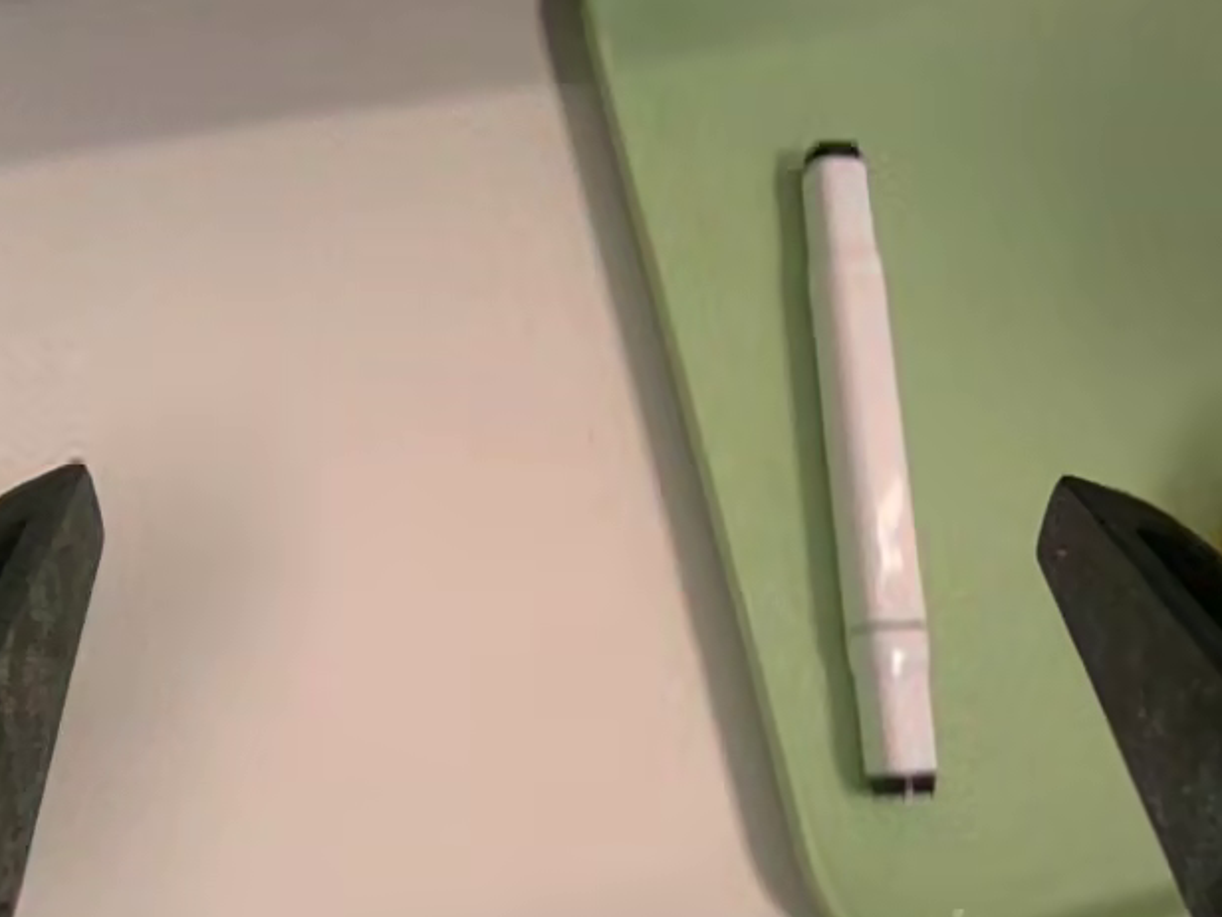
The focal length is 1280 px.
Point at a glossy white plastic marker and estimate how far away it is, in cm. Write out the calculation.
Pixel: (844, 268)
Edge pixels: (828, 143), (906, 797)
Size in the image = sqrt((906 - 828)**2 + (797 - 143)**2) = 659 px
True size ~ 15.2 cm
Distance = focal length * true size / size in the image = 1280 * 15.2 / 659 = 29.5 cm
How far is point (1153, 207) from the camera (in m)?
0.326
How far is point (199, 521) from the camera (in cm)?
28.2
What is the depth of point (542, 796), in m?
0.278
